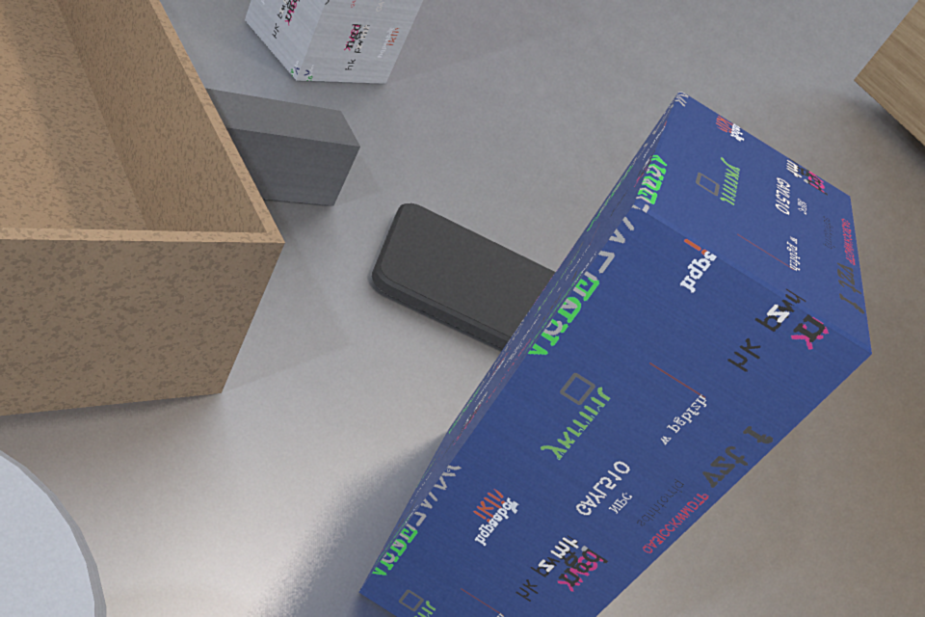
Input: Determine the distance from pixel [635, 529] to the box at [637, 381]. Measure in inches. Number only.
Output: 1.9
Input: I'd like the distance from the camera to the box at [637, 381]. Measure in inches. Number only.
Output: 8.3
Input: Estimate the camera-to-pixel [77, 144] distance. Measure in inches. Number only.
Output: 15.0
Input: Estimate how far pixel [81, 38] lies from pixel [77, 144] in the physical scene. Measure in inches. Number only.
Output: 3.0
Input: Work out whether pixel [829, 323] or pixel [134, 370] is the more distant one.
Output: pixel [134, 370]
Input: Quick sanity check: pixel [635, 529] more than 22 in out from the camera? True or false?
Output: false
